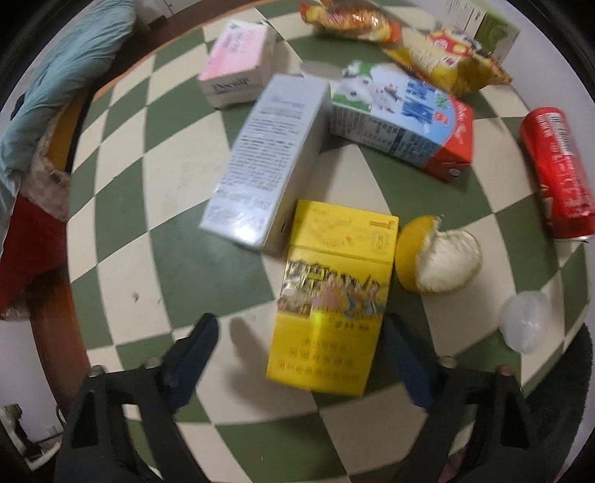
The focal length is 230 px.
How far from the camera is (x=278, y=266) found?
10.5 cm

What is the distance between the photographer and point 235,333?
0.104 metres

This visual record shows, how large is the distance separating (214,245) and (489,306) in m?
0.150

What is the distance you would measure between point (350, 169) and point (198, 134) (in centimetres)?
9.7

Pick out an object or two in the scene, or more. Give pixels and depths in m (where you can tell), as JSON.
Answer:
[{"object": "pink box", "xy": [237, 62]}, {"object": "clear plastic lid", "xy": [524, 321]}, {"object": "milk carton", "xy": [401, 119], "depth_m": 0.083}, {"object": "yellow pack", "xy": [329, 297], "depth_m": 0.087}, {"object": "checked table", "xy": [178, 268], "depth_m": 0.111}, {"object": "grey-white carton", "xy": [267, 163], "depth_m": 0.084}]

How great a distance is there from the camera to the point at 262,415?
97 millimetres

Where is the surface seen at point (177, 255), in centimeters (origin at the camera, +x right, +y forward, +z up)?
(-6.7, 11.2, -0.2)

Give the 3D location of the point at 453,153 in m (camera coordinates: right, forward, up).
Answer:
(0.069, 0.079, 0.044)

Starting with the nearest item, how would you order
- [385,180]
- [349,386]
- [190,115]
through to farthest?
[349,386] < [385,180] < [190,115]

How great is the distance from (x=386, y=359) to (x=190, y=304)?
0.102 metres

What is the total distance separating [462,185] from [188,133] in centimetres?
16.8

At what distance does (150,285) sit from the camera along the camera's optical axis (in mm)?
113

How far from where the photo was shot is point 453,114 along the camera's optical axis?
7.8cm

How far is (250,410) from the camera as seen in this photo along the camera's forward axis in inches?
3.86

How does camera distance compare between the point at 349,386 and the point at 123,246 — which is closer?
the point at 349,386

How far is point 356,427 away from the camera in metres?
0.090

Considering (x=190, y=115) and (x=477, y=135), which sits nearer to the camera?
(x=477, y=135)

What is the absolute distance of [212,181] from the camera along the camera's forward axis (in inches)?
4.53
